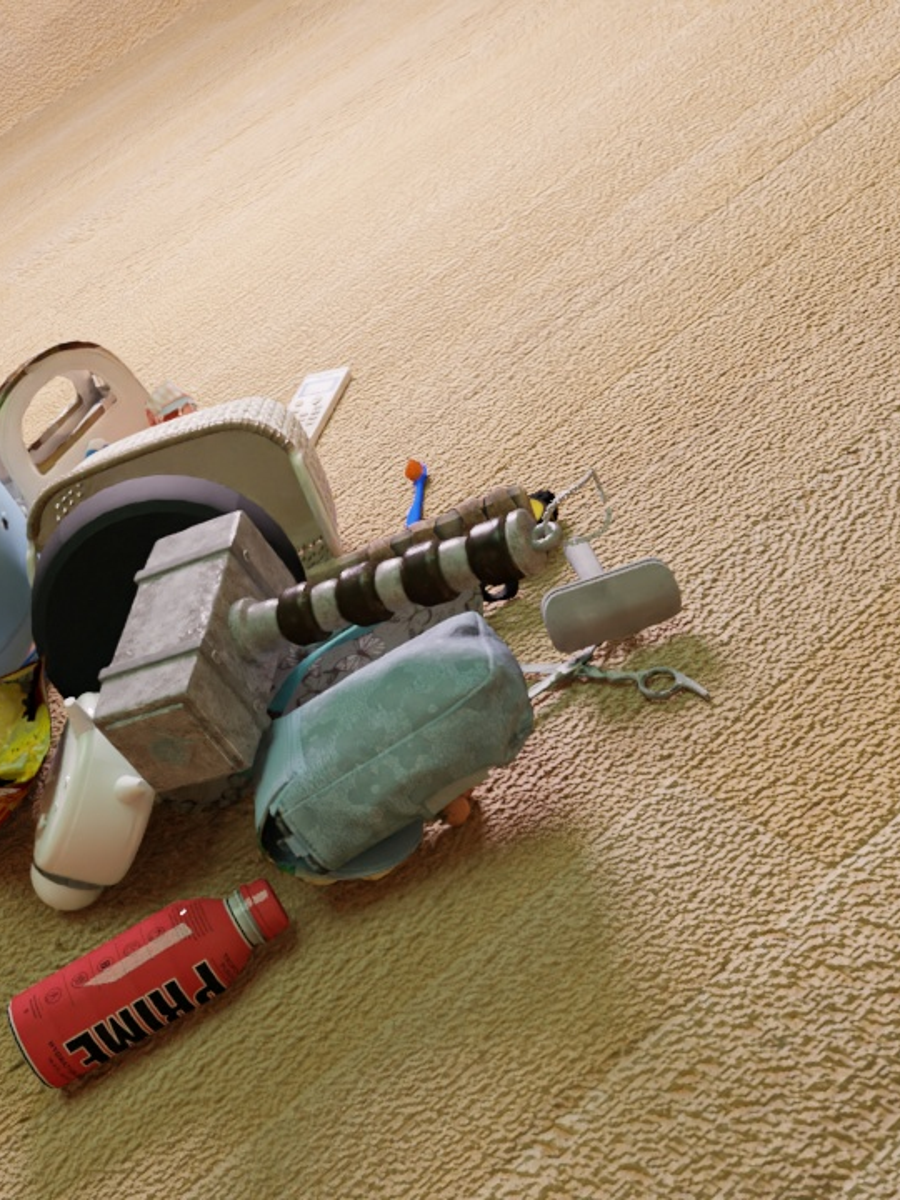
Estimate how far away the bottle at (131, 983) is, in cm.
93.6
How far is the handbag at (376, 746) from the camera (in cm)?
94.8
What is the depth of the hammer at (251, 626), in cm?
92.8
